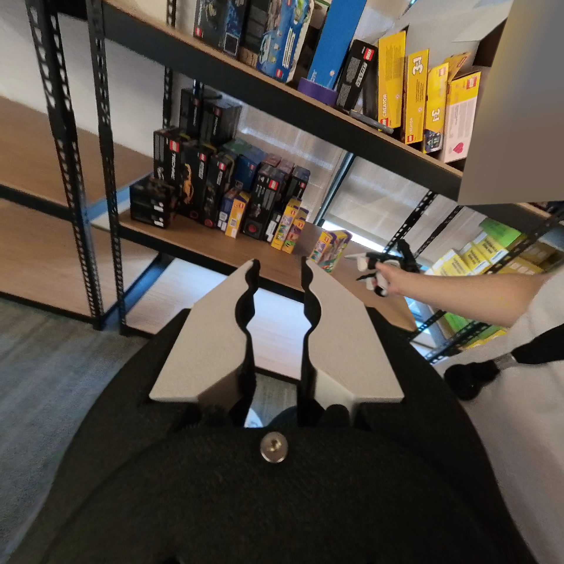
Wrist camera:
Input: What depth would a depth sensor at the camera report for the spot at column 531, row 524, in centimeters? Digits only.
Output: 18.9
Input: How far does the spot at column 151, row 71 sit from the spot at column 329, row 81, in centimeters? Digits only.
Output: 86.0
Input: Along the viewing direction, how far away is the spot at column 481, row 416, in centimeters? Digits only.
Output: 25.8
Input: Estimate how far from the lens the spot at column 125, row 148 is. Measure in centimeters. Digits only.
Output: 118.3
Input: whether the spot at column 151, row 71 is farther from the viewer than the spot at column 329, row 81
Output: Yes
